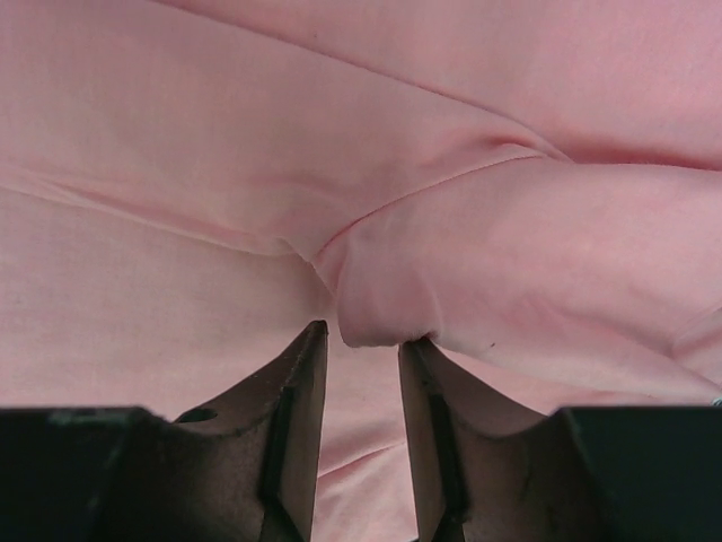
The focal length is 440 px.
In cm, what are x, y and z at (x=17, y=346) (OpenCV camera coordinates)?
(-10.8, 2.2, 13.5)

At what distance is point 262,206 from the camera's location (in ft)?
0.440

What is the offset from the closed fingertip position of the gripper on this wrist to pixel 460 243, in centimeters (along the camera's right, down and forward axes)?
(3.5, -3.1, 0.4)

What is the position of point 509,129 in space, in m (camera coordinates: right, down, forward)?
(0.046, -0.047, 0.141)

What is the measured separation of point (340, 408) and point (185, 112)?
11.8cm

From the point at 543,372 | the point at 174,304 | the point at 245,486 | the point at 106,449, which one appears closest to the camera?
the point at 106,449

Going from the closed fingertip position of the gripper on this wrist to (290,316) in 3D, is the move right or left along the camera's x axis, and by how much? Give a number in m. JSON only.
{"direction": "left", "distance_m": 0.024}

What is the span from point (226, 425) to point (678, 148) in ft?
0.594

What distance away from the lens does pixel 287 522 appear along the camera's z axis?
0.078 meters

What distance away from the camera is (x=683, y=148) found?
16.2 centimetres

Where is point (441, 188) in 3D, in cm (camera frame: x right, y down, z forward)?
(2.5, -2.9, 14.4)

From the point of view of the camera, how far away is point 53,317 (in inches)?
5.28

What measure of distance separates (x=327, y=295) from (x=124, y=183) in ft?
0.233

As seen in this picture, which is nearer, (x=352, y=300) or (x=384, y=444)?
(x=352, y=300)

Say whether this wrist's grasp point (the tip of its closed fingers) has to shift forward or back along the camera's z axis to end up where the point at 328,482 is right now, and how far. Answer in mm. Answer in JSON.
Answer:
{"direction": "forward", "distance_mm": 33}

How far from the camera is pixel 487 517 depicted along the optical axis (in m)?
0.054

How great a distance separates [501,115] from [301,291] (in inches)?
3.42

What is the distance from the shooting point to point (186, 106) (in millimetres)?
118

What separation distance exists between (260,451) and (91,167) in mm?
101

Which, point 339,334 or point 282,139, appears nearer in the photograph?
point 282,139

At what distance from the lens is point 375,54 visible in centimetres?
12.4

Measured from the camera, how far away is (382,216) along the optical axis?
0.142 m

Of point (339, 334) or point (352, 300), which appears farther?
point (339, 334)

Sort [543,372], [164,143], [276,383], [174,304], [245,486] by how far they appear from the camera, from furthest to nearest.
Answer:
1. [543,372]
2. [174,304]
3. [164,143]
4. [276,383]
5. [245,486]

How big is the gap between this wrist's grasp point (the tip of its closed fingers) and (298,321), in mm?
23

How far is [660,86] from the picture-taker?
14.9 centimetres

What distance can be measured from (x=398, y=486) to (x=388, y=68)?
170 millimetres
